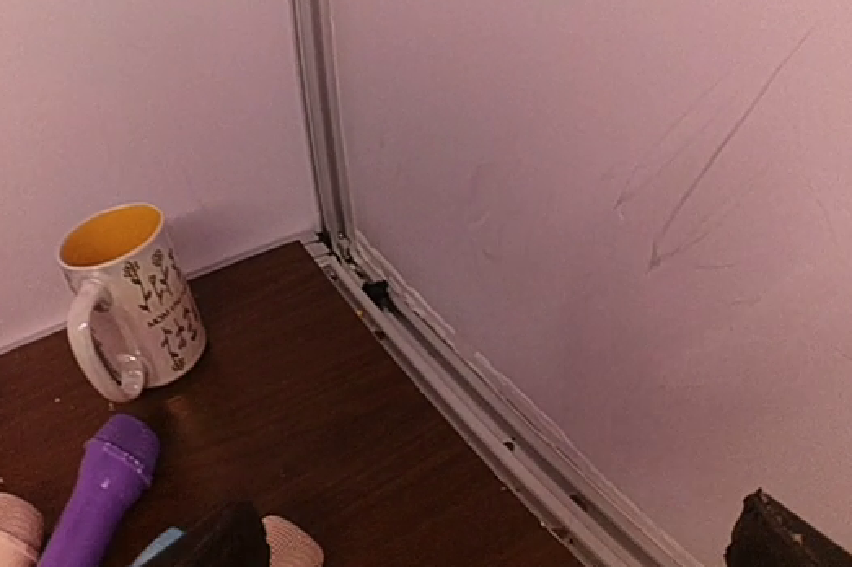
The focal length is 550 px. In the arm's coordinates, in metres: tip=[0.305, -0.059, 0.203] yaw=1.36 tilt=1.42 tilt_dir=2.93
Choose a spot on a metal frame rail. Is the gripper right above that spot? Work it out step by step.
Metal frame rail: at (497, 426)
Where the gripper would land: below the image
Offset right in the image ~ 0.002 m
Offset up in the image ~ 0.208 m
Image right, in the arm's axes = (cos(yaw), sin(yaw)) = (cos(1.36), sin(1.36)) = (0.209, 0.978)
Image up, in the arm's axes = (-sin(yaw), cos(yaw)) = (-0.978, 0.209)
Move = offset right * image right + offset up * image up = 0.002 * (0.209, 0.978) + 0.208 * (-0.978, 0.209) = (-0.203, 0.045) m
Goal = tip + move = (0.305, -0.059) + (-0.203, 0.045) = (0.102, -0.014) m
Distance to move = sqrt((-0.203)**2 + 0.045**2) = 0.208 m
Lined up (within 0.02 m)? 0.208 >= 0.02, so no
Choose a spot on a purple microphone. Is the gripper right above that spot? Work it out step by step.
Purple microphone: at (92, 515)
Where the gripper would land: below the image
Offset right in the image ~ -0.233 m
Offset up in the image ~ 0.066 m
Image right, in the arm's axes = (cos(yaw), sin(yaw)) = (cos(1.36), sin(1.36)) = (0.209, 0.978)
Image up, in the arm's axes = (-sin(yaw), cos(yaw)) = (-0.978, 0.209)
Move = offset right * image right + offset up * image up = -0.233 * (0.209, 0.978) + 0.066 * (-0.978, 0.209) = (-0.113, -0.214) m
Goal = tip + move = (0.305, -0.059) + (-0.113, -0.214) = (0.192, -0.273) m
Distance to move = sqrt((-0.113)**2 + (-0.214)**2) = 0.242 m
Lined up (within 0.02 m)? 0.242 >= 0.02, so no
